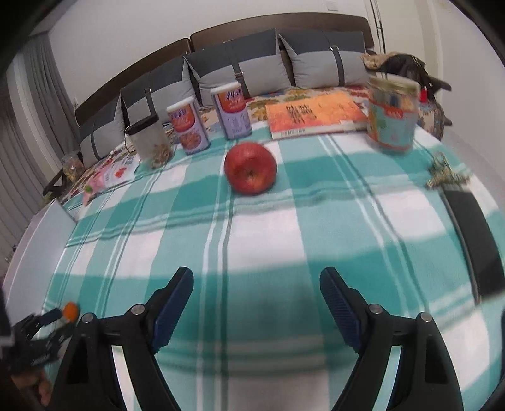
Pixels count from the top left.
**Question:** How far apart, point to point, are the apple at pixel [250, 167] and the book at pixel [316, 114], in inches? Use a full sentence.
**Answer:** A straight line from the apple at pixel [250, 167] to the book at pixel [316, 114] would be 9.3 in long.

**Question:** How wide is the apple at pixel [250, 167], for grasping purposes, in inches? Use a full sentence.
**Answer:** Side to side, the width of the apple at pixel [250, 167] is about 2.5 in.

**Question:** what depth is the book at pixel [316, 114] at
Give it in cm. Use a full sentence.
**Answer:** Relative to the camera, the book at pixel [316, 114] sits at a depth of 34.6 cm.

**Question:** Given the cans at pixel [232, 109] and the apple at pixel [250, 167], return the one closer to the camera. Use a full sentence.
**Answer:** The nearer to the camera, of the cans at pixel [232, 109] and the apple at pixel [250, 167], is the apple.

